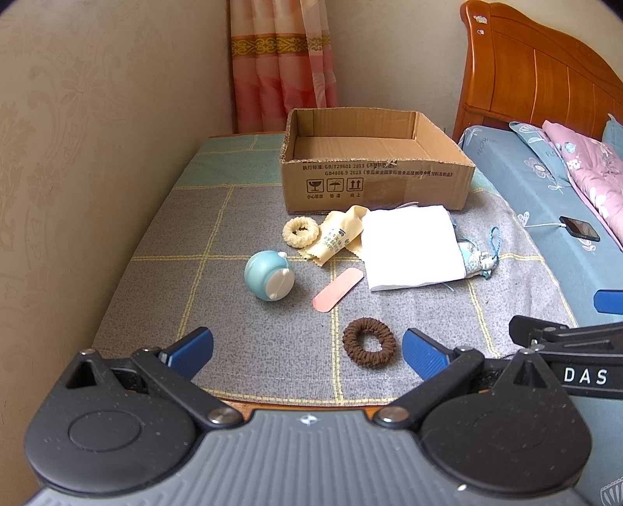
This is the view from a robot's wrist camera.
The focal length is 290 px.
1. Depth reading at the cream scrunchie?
34.8 cm.
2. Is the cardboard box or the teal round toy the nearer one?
The teal round toy.
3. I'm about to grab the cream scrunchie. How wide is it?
4.3 cm.
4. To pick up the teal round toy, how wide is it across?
4.3 cm.
